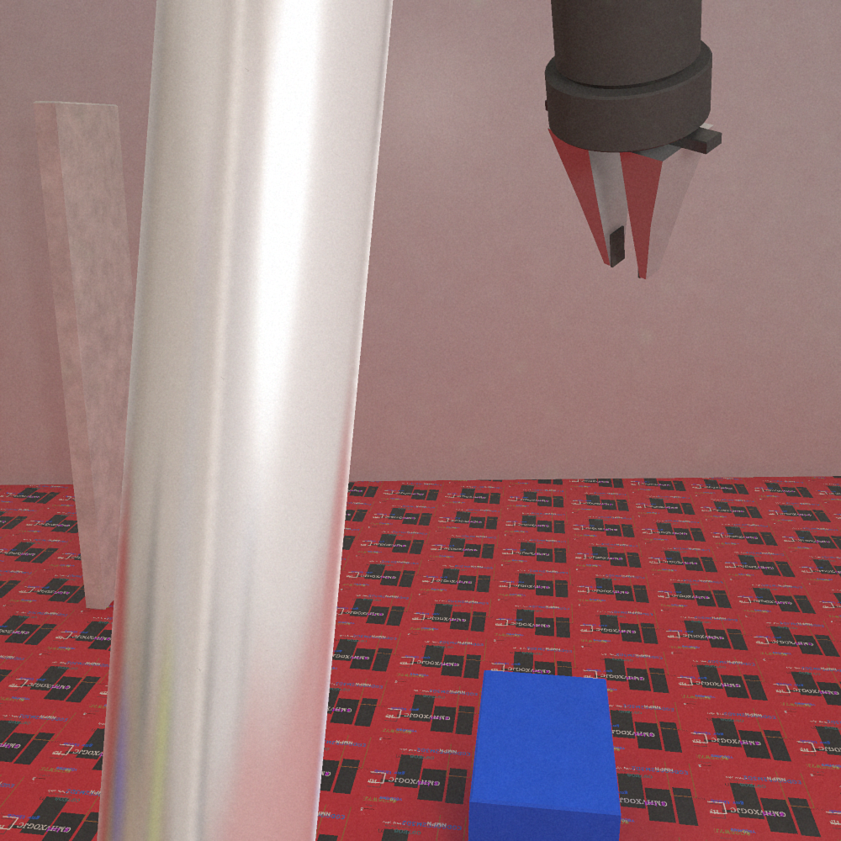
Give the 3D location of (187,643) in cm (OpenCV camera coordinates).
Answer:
(-4.1, 3.9, 16.5)

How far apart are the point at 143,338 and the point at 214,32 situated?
53 millimetres

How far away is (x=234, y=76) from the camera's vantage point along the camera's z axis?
157 millimetres

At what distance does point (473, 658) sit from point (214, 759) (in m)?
2.12

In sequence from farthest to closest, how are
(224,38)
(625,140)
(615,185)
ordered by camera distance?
(615,185) → (625,140) → (224,38)

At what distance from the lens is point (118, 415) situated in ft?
8.06

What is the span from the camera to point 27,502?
3.12 m

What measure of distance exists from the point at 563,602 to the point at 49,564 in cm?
143.5

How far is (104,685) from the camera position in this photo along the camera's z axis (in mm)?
2107

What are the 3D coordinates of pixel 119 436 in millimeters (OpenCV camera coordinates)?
(-782, 40, 2468)

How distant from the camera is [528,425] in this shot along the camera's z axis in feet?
10.86

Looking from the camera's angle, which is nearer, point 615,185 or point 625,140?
point 625,140

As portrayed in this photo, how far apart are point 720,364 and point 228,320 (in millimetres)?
3304

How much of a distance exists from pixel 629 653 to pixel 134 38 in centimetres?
227.4

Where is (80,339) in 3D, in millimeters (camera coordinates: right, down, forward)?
(-799, -191, 2235)

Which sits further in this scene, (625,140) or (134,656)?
(625,140)

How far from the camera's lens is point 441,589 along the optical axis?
8.408 feet

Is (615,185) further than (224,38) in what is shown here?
Yes

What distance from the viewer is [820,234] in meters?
3.17

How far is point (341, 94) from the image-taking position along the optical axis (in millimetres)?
163

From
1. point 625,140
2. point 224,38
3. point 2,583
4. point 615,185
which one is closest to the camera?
point 224,38

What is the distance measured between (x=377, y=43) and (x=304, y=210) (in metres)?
0.04

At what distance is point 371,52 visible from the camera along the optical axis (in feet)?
0.55
